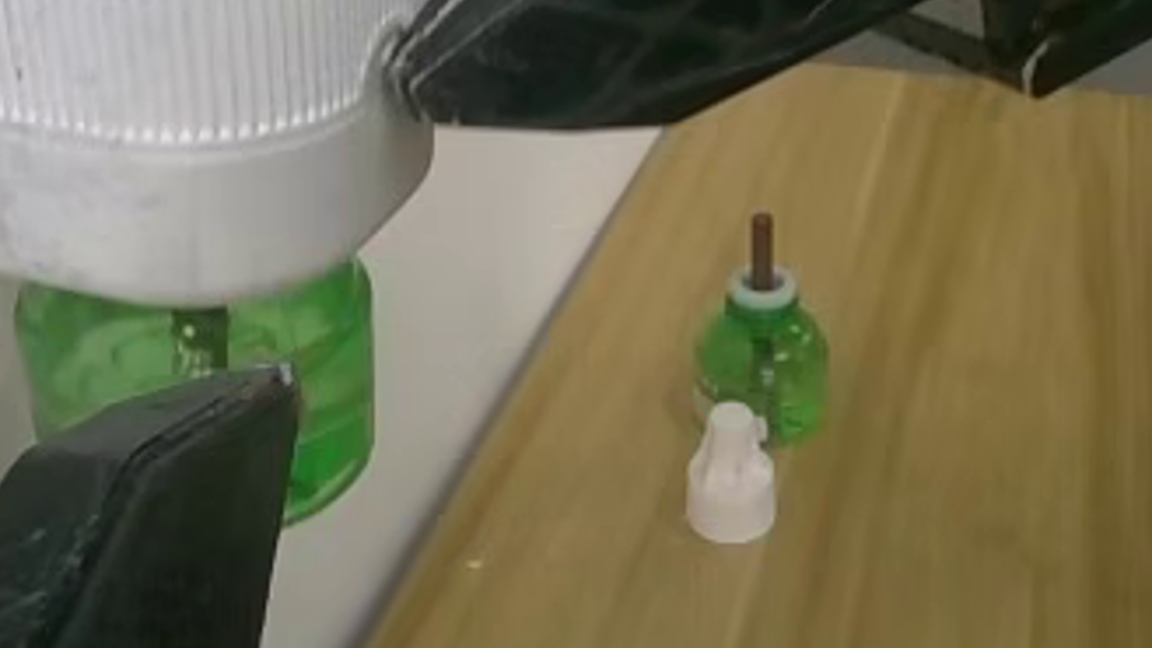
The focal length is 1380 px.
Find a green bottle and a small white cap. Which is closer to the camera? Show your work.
Green bottle: at (327, 390), depth ~ 16.6 cm
Small white cap: at (733, 481), depth ~ 40.1 cm
Compare the depths: 16.6 < 40.1
Closer to the camera: green bottle
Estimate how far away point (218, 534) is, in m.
0.085
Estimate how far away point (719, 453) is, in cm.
40.0
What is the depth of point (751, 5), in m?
0.149
